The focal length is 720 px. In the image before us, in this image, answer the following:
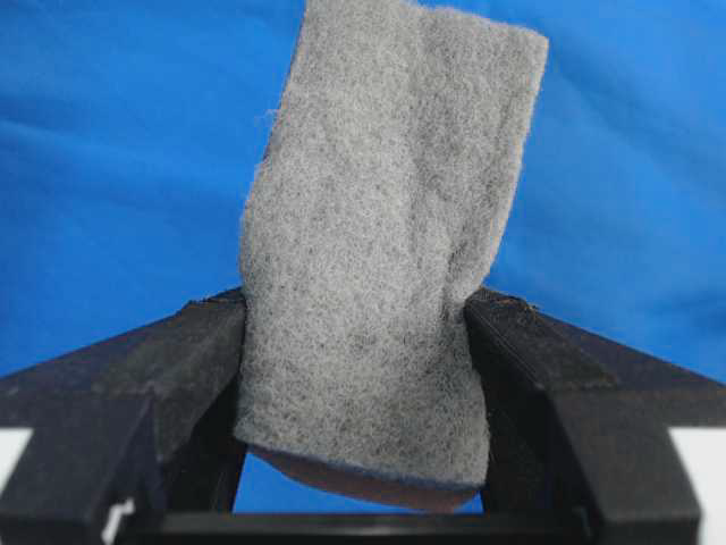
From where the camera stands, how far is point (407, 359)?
0.426ft

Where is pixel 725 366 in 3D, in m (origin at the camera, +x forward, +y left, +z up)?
(0.372, -0.194, -0.051)

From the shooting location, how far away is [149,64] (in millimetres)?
366

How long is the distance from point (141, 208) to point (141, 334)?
9.21 inches

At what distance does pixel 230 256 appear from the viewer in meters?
0.341

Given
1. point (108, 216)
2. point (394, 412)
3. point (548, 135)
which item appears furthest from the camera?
point (548, 135)

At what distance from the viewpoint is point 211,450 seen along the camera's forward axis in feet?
0.419

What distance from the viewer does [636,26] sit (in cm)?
43.3

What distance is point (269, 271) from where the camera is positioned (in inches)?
5.14

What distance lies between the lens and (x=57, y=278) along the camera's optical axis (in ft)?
1.057

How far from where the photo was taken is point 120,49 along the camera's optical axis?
36.5cm

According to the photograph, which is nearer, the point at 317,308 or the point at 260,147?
the point at 317,308

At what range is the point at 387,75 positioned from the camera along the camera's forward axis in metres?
0.139

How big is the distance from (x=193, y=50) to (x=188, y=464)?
29.7 centimetres

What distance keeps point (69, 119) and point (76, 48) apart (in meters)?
0.041

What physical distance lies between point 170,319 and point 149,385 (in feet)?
0.108

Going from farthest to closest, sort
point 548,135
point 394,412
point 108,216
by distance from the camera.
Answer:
point 548,135 > point 108,216 > point 394,412

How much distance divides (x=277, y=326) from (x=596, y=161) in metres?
0.315

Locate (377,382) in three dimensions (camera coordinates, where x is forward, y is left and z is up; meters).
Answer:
(0.128, -0.005, -0.020)

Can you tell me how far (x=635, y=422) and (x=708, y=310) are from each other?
332 mm

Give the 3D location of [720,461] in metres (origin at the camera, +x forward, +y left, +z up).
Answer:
(0.079, -0.041, -0.021)

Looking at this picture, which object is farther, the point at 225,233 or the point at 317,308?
the point at 225,233

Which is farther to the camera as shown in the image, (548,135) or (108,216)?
(548,135)
